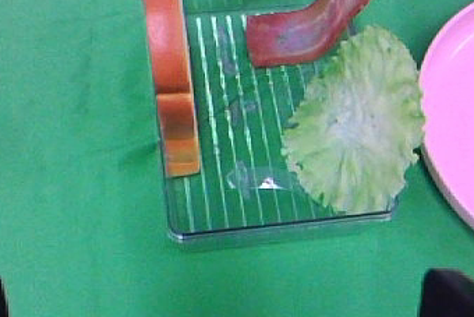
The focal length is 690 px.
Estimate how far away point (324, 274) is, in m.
0.423
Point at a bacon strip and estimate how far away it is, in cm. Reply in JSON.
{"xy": [289, 38], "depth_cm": 48.4}
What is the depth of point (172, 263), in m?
0.420
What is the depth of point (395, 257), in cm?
42.9
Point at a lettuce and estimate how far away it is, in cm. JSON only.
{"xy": [354, 133], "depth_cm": 42.7}
